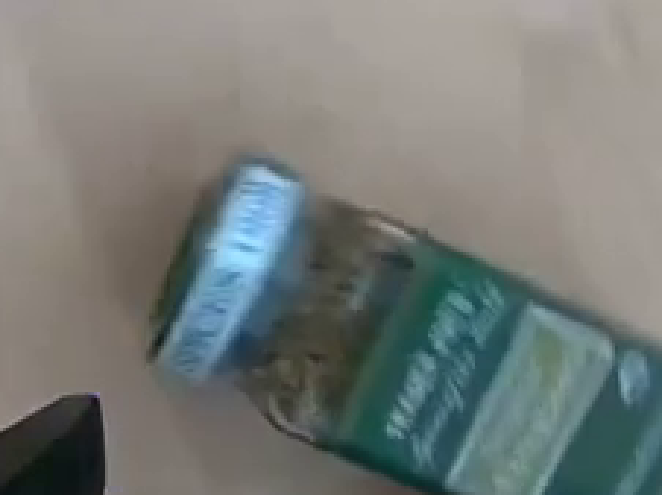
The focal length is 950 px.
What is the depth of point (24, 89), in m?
0.19
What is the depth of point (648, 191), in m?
0.20
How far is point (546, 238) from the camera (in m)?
0.20
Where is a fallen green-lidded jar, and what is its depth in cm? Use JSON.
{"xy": [423, 364], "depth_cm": 15.8}
